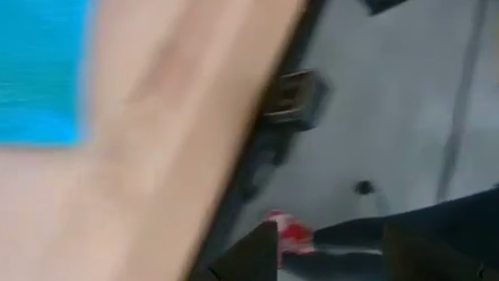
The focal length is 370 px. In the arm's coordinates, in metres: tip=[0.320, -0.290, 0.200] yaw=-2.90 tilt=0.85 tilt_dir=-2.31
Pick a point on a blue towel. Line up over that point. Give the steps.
Blue towel: at (7, 13)
Spot straight below the gripper: (112, 221)
Error right in the picture ≈ -0.065 m
Error up in the picture ≈ 0.127 m
Picture right, in the arm's axes = (cos(yaw), sin(yaw)) = (cos(-2.90), sin(-2.90)) = (-0.971, -0.239)
Picture up, in the arm's axes = (-sin(yaw), cos(yaw)) = (0.239, -0.971)
Move = error right * picture right + error up * picture up = -0.065 * (-0.971, -0.239) + 0.127 * (0.239, -0.971) = (0.093, -0.108) m
New position = tip + move = (0.320, -0.290) + (0.093, -0.108) = (0.413, -0.398) m
Distance to move = sqrt(0.093^2 + (-0.108)^2) = 0.143 m
Lined up before the move (within 0.02 m)? 0.143 >= 0.02, so no
